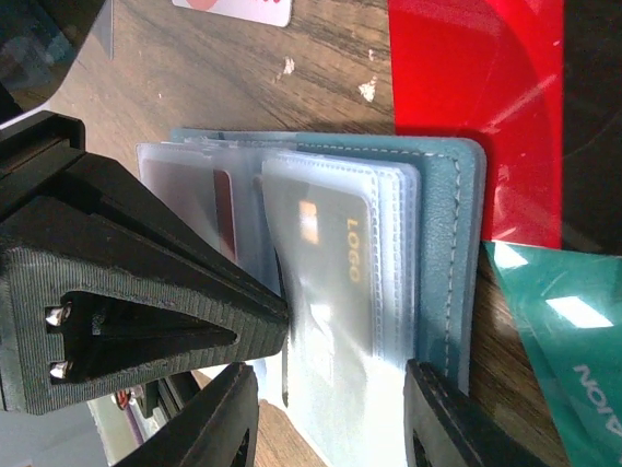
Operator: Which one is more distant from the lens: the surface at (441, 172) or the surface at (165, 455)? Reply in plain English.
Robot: It's the surface at (441, 172).
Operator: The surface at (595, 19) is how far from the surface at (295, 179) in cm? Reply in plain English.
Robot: 7.2 centimetres or so.
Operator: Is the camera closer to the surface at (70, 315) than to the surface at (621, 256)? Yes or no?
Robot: no
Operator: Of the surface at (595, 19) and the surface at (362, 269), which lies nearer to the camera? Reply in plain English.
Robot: The surface at (595, 19) is nearer.
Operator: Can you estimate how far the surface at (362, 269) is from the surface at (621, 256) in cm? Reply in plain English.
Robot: Estimated: 5.0 centimetres.
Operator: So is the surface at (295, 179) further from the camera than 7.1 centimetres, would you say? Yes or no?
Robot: yes
